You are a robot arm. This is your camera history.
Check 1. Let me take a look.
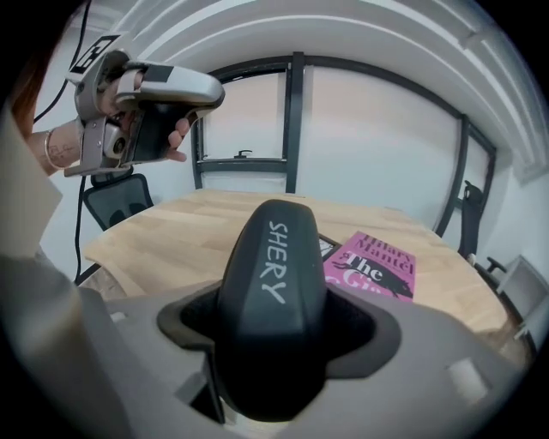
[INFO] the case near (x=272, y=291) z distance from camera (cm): 6.6
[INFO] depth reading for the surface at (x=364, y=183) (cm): 91.3
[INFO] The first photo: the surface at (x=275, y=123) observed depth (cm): 86.5
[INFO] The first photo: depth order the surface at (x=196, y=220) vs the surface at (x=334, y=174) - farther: surface at (x=334, y=174)
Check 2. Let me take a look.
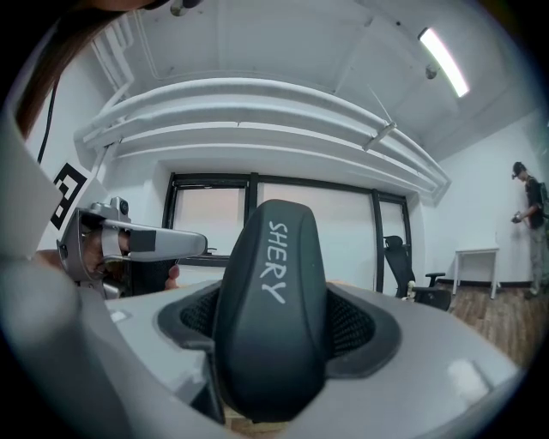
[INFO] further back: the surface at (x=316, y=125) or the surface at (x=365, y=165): surface at (x=365, y=165)
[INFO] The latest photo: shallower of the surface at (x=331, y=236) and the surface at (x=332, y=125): surface at (x=332, y=125)
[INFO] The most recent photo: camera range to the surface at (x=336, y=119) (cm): 85.9
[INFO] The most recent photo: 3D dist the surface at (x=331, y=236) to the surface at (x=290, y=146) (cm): 107.9
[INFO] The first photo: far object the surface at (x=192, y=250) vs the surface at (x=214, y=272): surface at (x=192, y=250)
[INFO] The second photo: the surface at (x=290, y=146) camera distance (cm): 114.7
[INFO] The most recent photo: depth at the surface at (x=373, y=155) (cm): 120.0
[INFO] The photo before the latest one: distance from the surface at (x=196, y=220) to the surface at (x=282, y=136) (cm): 86.9
